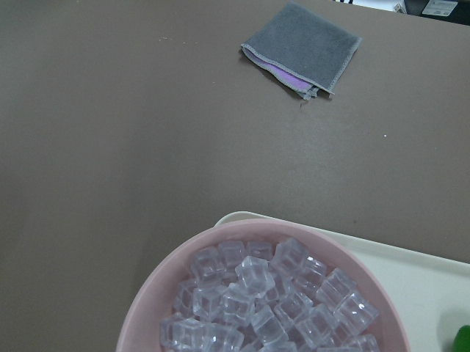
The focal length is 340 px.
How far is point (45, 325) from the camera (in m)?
0.32
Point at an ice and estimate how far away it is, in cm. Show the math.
Pixel: (338, 285)
Edge pixels: (322, 302), (347, 275)
Span in pixels = sqrt((347 - 322)**2 + (302 - 275)**2) = 37 px
Real span ~ 3.0 cm
Depth = focal length * real span / span in pixels = 340 * 3.0 / 37 = 27.6 cm
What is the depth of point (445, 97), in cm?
44.9
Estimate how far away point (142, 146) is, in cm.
39.9
